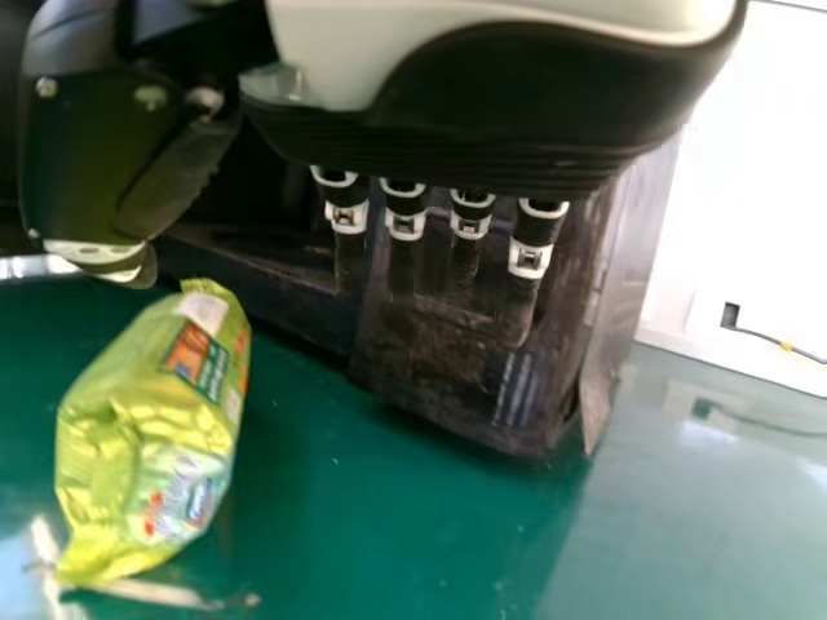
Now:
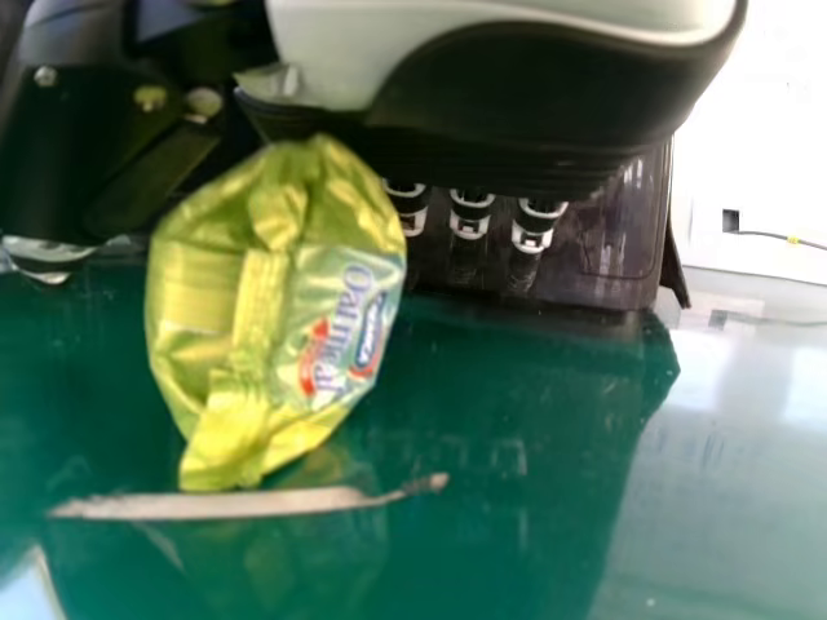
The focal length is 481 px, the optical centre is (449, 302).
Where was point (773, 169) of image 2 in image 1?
[779, 271]
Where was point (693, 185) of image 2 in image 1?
[697, 274]
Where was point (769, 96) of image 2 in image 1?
[788, 196]
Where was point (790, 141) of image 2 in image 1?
[801, 245]
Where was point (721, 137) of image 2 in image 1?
[734, 231]
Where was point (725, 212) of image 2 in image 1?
[727, 305]
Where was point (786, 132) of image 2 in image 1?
[799, 235]
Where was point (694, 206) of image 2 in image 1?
[695, 295]
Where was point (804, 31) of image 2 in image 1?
out of view
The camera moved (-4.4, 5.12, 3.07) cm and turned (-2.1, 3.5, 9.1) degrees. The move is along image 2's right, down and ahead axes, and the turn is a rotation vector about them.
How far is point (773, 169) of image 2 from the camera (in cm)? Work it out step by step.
Match in image 1: (779, 271)
Lens distortion: too large to triangulate
Depth by eye ≈ 56.4 cm
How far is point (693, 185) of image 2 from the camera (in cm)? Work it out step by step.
Match in image 1: (697, 274)
Lens distortion: too large to triangulate
Depth by eye ≈ 63.2 cm
